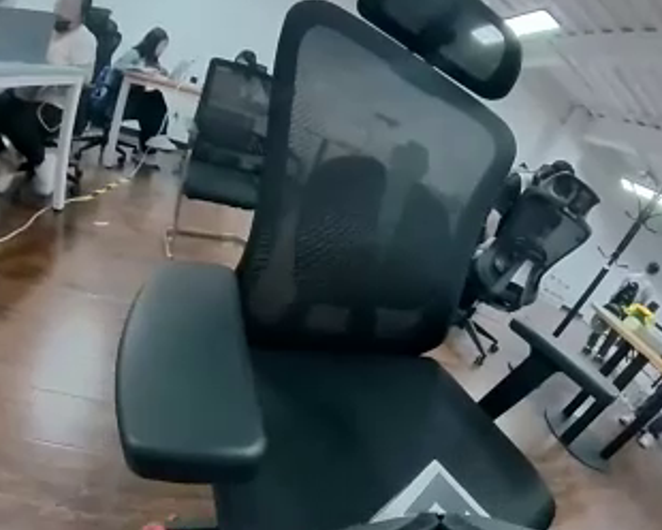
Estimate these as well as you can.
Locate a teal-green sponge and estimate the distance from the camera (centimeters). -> teal-green sponge not visible
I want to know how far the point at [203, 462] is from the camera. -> about 13.4cm
